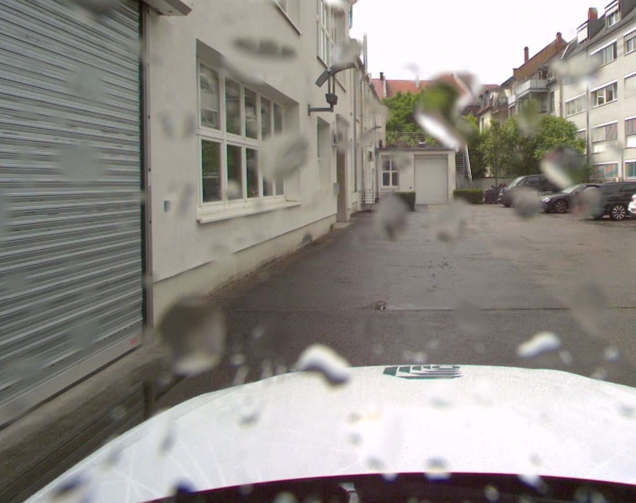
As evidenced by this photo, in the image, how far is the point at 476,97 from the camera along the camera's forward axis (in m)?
72.5

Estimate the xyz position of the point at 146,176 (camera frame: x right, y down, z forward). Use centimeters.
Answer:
(-160, -75, 495)

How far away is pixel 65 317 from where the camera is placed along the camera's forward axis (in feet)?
13.3

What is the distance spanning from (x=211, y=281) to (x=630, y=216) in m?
15.9

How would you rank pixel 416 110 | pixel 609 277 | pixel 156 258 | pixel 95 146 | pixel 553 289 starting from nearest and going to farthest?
pixel 95 146
pixel 156 258
pixel 553 289
pixel 609 277
pixel 416 110

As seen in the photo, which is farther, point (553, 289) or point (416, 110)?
point (416, 110)

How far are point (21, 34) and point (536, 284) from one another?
5776mm

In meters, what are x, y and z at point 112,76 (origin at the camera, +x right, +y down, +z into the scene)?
(-1.69, -1.48, 4.28)

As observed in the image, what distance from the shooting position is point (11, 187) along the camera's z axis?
11.4ft

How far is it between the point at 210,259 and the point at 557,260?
5.76 m

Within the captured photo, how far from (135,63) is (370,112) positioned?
26622 millimetres

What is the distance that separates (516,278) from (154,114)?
4.95 m

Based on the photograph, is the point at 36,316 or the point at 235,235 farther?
the point at 235,235

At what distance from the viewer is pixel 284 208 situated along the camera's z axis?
9.39m

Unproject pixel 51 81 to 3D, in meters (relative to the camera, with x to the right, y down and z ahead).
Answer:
(-1.83, -1.21, 3.67)

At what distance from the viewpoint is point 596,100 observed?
3451 centimetres

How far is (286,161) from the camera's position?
1050 centimetres

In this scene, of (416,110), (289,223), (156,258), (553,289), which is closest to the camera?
(156,258)

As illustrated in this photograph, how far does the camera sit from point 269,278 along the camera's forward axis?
7.46 metres

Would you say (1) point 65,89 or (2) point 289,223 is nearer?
(1) point 65,89

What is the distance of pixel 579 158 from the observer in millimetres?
37426

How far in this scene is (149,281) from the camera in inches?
198

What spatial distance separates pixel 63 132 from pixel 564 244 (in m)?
9.45
